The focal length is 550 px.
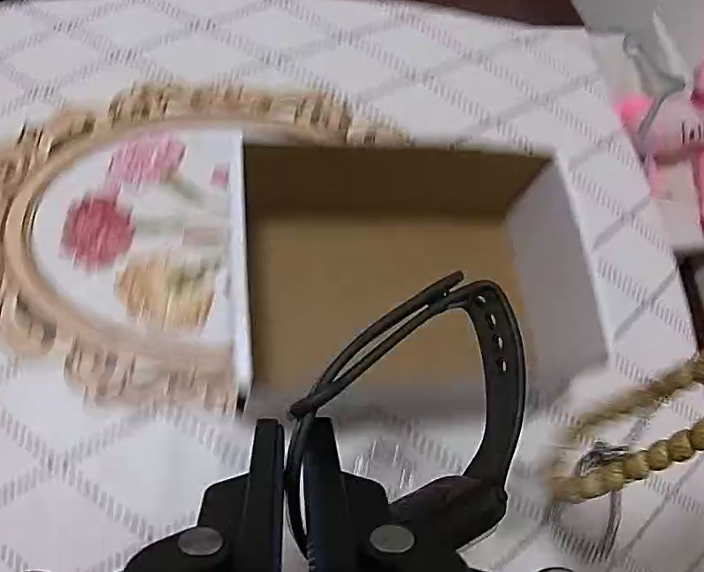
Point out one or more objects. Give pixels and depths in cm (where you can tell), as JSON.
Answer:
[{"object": "black wristwatch", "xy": [494, 362], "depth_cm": 14.9}, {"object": "open white cardboard box", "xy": [566, 229], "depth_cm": 27.5}, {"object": "oval gold-framed floral tray", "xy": [125, 240], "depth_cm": 28.3}, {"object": "beads", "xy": [638, 442]}]

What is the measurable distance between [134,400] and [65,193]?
0.132 m

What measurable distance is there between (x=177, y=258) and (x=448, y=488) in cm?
20.7

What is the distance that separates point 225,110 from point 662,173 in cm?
75.2

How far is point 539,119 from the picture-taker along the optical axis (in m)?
0.392

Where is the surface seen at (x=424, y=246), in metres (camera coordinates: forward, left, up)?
(0.320, -0.043, 0.023)

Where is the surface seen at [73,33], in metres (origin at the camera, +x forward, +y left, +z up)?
(0.330, 0.200, 0.189)

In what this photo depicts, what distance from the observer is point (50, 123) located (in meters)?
0.299

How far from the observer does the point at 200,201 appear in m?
0.302

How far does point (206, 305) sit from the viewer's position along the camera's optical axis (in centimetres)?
28.0

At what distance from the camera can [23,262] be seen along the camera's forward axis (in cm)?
26.3

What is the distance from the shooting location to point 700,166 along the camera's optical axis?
0.752 m

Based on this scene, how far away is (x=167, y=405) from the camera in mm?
257

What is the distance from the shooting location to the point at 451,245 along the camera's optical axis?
12.75 inches

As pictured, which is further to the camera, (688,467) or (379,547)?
(688,467)

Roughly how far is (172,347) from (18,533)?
0.425 ft
